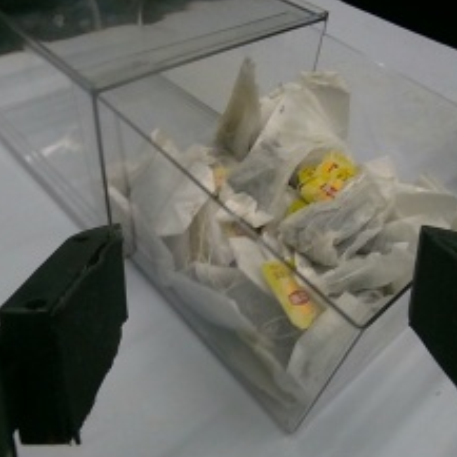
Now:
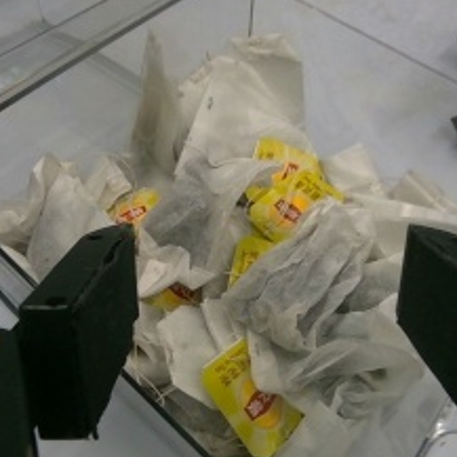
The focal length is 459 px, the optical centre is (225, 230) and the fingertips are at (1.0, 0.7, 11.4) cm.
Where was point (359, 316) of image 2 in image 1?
[378, 255]
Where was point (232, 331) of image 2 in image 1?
[283, 252]
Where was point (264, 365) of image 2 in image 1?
[306, 272]
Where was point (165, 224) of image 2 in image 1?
[242, 178]
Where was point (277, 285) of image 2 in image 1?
[321, 221]
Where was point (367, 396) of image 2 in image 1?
[380, 303]
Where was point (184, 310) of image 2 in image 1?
[247, 238]
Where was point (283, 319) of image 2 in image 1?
[323, 239]
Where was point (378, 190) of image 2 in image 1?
[398, 182]
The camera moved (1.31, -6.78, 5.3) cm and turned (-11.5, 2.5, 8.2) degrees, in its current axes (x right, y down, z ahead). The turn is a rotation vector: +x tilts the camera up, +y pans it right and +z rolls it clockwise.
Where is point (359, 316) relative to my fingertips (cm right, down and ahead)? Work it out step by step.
Match in image 1: (378, 255)
Lens distortion: small
With the camera's turn undone = (378, 255) rotated by (11.5, -2.5, -8.2) degrees = (353, 142)
Disparity in y = 142 - 316 = -174 px
Pixels from centre = 142 - 230 = -88 px
Depth = (focal length × move down - pixels from centre × move ahead) / disparity = (459 × (-6.78) - (-88) × 5.3) / (-174) = (-3112.02 - (-466.4)) / (-174) = -2645.62 / (-174) = 15.2 cm
Right of the camera = (x - centre x) × depth / focal length = (359 - 225) × 15.2 / 459 = 4.4 cm
Down from the camera = (y - centre y) × depth / focal length = (316 - 230) × 15.2 / 459 = 2.8 cm
From the fingertips = (right, down, depth) - fingertips = (4.4, 2.8, 15.2) - (1.0, 0.7, 11.4) = (3.4, 2.1, 3.8) cm
Between the fingers? no
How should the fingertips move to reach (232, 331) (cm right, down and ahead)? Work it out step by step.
Match in image 1: (283, 252)
Lens distortion: small
With the camera's turn undone = (283, 252) rotated by (11.5, -2.5, -8.2) degrees = (259, 153)
Disparity in y = 153 - 331 = -178 px
Pixels from centre = 153 - 230 = -77 px
Depth = (focal length × move down - pixels from centre × move ahead) / disparity = (459 × (-6.78) - (-77) × 5.3) / (-178) = (-3112.02 - (-408.1)) / (-178) = -2703.92 / (-178) = 15.2 cm
Right of the camera = (x - centre x) × depth / focal length = (232 - 225) × 15.2 / 459 = 0.2 cm
Down from the camera = (y - centre y) × depth / focal length = (331 - 230) × 15.2 / 459 = 3.3 cm
From the fingertips = (right, down, depth) - fingertips = (0.2, 3.3, 15.2) - (1.0, 0.7, 11.4) = (-0.8, 2.6, 3.8) cm
Between the fingers? no
